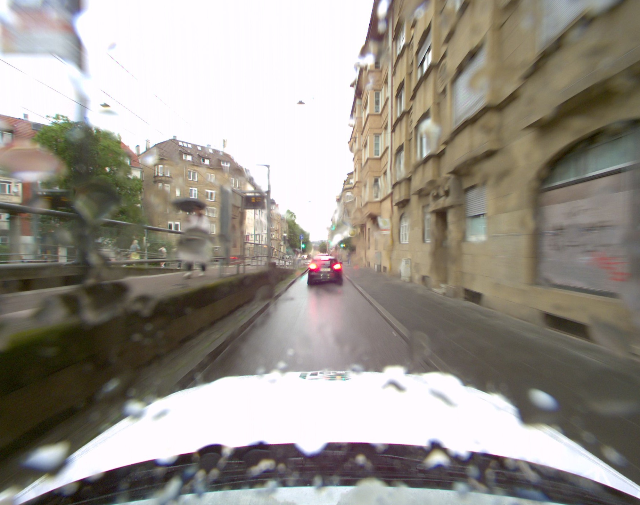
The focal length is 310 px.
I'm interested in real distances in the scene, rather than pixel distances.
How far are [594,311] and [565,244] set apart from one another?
4.57ft

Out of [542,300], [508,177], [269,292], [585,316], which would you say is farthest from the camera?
[269,292]

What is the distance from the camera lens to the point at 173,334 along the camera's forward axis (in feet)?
14.5

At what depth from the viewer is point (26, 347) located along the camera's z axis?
2.13m

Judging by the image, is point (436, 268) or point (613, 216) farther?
point (436, 268)

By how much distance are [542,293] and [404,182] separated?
10179 millimetres

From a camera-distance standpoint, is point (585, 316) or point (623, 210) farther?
point (585, 316)

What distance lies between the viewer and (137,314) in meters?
3.37

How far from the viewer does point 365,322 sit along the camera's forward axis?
6.95m

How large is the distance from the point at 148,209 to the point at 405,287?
59183mm

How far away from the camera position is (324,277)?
14868 mm

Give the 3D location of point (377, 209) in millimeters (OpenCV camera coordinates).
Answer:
(4266, -3131, 23099)

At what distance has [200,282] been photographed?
19.6 ft

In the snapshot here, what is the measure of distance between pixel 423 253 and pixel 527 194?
6.86 metres

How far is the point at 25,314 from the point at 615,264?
24.4 ft

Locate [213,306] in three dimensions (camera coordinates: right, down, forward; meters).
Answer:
(-2.05, 1.03, 6.00)

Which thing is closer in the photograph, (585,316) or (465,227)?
(585,316)

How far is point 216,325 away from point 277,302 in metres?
3.76

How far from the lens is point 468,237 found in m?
9.38

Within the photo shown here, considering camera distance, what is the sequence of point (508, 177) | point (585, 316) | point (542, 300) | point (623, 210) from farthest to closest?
point (508, 177) > point (542, 300) > point (585, 316) > point (623, 210)

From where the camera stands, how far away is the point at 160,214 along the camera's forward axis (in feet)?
184

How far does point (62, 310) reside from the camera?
10.1 feet

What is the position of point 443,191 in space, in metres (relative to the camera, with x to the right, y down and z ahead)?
(4.18, -2.02, 10.54)
